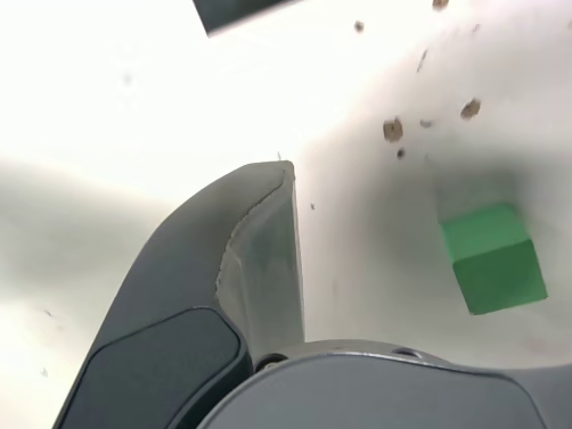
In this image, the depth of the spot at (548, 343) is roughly 29.2 cm.
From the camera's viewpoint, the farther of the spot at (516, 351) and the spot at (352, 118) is the spot at (516, 351).
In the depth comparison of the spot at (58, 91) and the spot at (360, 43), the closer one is the spot at (360, 43).
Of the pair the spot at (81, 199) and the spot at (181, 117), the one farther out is the spot at (81, 199).
